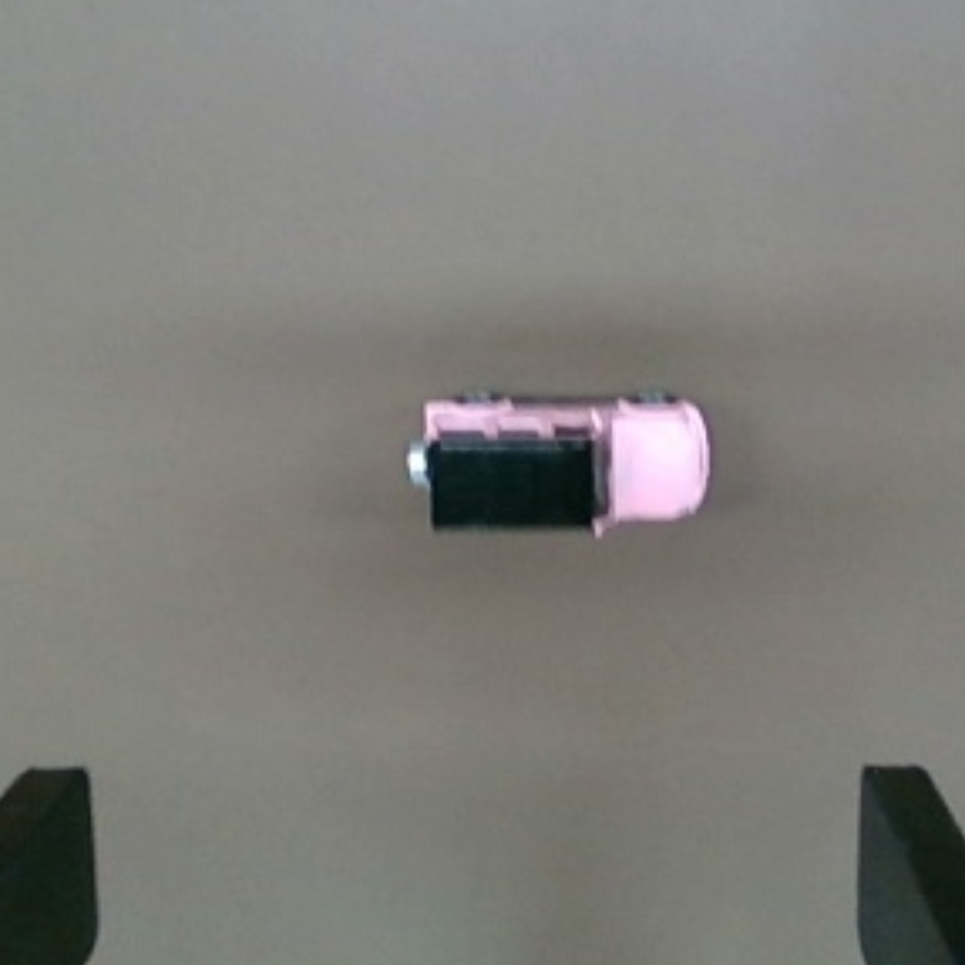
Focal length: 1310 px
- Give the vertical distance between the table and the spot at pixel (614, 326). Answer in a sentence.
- Its height is 0.0 centimetres.
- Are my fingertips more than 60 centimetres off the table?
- no
